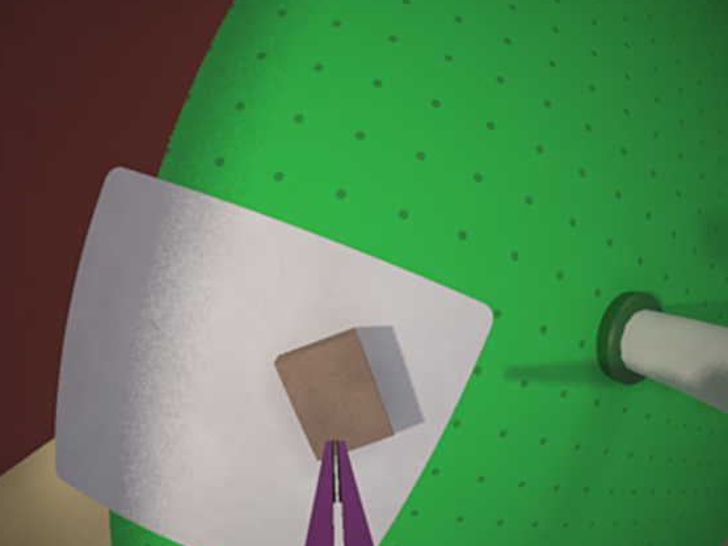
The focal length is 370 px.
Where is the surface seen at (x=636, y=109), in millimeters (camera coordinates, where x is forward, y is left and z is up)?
(292, -293, 181)

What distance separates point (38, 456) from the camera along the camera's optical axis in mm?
873

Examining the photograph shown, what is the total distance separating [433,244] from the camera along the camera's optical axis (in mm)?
276

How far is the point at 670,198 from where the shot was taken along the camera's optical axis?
299mm

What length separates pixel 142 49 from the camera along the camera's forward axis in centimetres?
53.0

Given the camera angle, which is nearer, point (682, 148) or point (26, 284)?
point (682, 148)

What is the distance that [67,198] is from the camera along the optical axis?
47.9 centimetres

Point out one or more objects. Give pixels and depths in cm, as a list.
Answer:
- box (333, 393): 24.7 cm

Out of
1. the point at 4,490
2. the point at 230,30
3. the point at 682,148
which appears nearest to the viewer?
the point at 230,30

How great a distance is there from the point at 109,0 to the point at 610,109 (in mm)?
715

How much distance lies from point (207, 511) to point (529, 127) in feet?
1.471

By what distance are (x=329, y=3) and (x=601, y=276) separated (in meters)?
0.342

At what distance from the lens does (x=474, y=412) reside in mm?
284

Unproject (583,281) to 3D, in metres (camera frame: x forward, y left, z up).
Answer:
(0.289, -0.197, -0.004)

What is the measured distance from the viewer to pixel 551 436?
29.2 cm

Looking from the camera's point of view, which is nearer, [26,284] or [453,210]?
[453,210]

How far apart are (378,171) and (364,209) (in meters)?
0.032

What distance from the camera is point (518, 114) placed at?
27.9 centimetres
